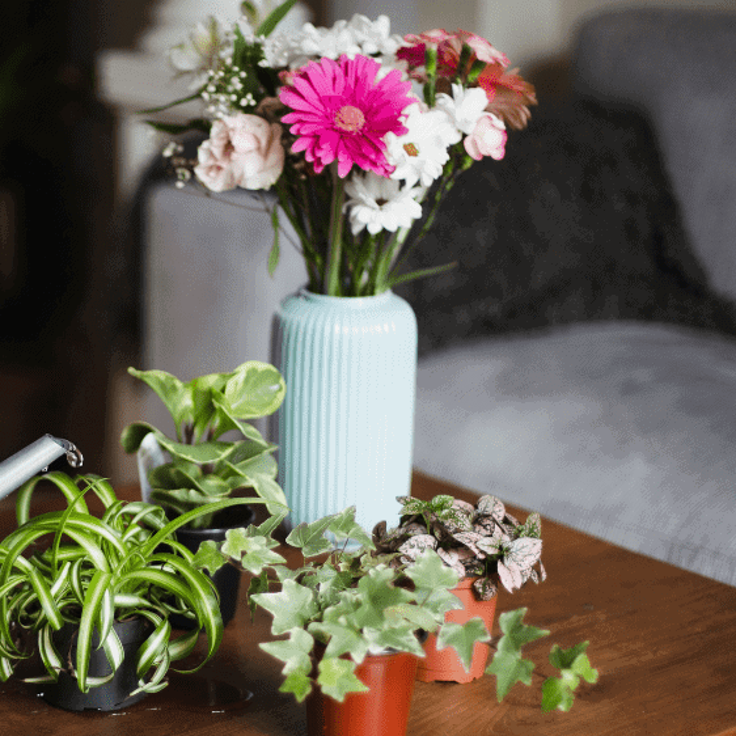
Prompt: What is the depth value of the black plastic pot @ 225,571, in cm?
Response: 149.3 cm.

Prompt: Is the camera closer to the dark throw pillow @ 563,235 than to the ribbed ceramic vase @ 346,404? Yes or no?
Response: No.

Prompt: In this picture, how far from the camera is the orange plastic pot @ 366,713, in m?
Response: 1.306 m.

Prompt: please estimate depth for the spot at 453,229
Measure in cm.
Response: 240.7 cm.

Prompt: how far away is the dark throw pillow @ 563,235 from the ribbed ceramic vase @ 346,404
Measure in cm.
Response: 98.8 cm.

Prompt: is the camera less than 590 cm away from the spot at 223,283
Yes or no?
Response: Yes.

